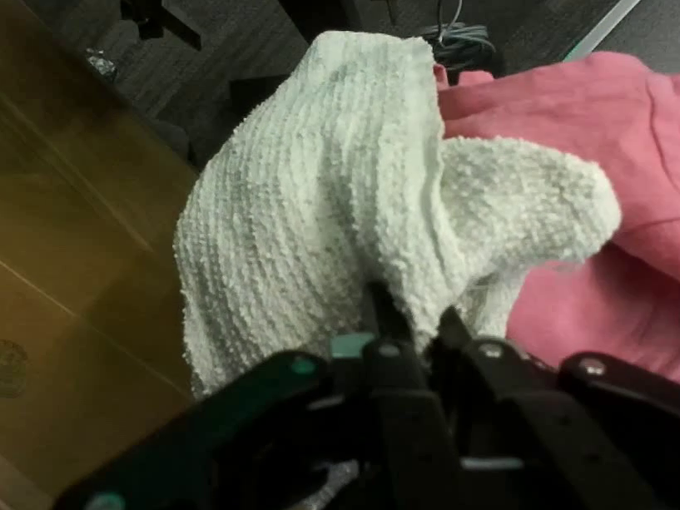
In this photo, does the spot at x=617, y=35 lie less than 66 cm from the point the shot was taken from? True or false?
True.
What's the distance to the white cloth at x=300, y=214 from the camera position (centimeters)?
16.4 cm.
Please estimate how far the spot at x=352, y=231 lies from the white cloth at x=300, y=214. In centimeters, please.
1.6 cm.
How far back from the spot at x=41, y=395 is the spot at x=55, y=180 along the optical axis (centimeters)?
27.1 cm.
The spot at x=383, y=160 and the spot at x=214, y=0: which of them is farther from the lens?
The spot at x=214, y=0.
